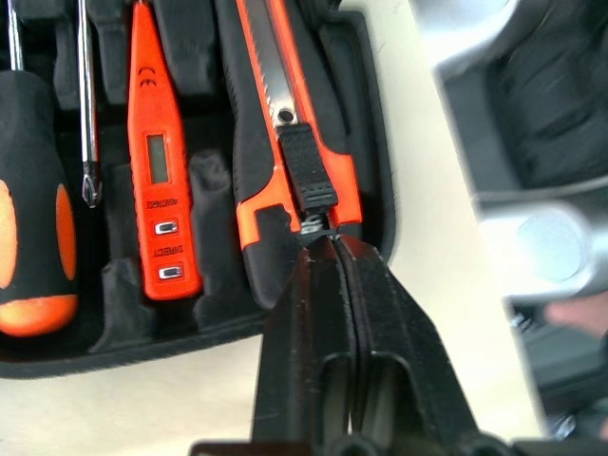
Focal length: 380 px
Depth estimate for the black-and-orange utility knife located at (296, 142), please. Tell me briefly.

Maybe 12.0 centimetres.

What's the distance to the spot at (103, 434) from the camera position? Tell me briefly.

12.3 centimetres from the camera.

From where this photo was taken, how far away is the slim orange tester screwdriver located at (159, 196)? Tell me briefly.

Depth: 12.0 centimetres.

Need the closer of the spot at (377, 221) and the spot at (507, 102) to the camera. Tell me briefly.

Should be the spot at (377, 221).

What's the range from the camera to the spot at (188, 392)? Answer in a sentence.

Its depth is about 12.8 centimetres.

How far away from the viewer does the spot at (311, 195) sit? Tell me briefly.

Estimated at 11.4 centimetres.

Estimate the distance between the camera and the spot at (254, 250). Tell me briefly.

Looks like 10.9 centimetres.

